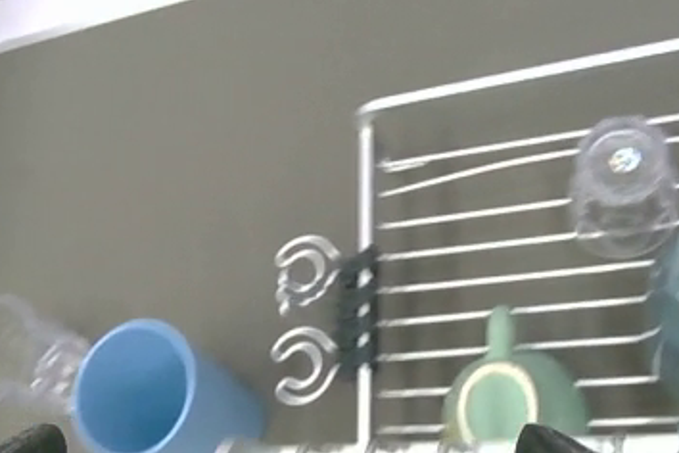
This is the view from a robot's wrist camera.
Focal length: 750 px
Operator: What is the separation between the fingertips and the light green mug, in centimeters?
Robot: 27.0 centimetres.
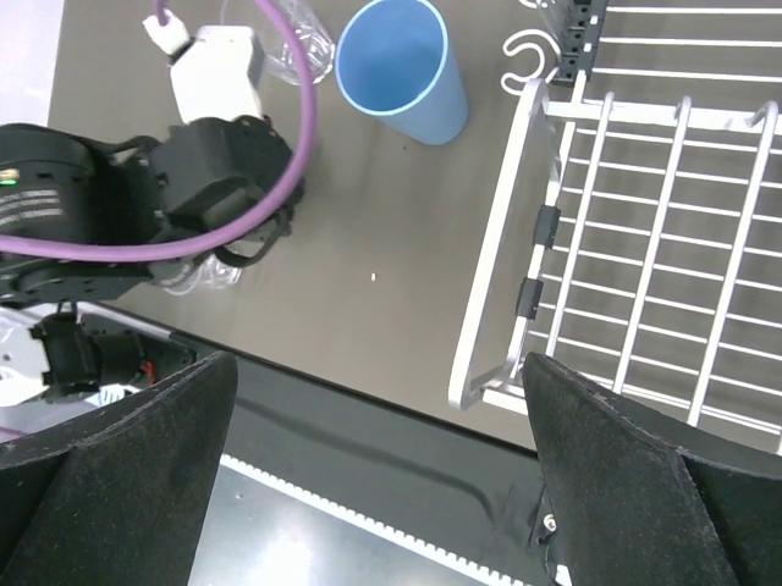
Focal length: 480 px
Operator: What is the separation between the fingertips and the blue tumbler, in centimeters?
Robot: 34.4 centimetres.
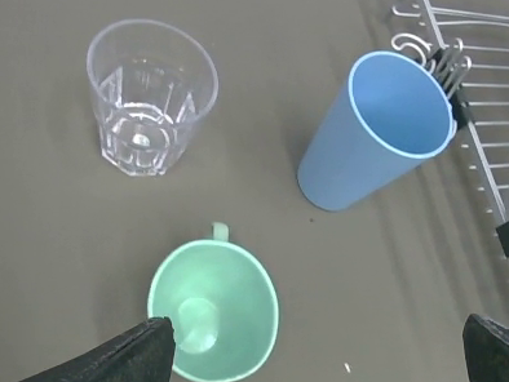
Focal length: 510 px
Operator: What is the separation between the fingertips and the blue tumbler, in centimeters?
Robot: 30.7 centimetres.
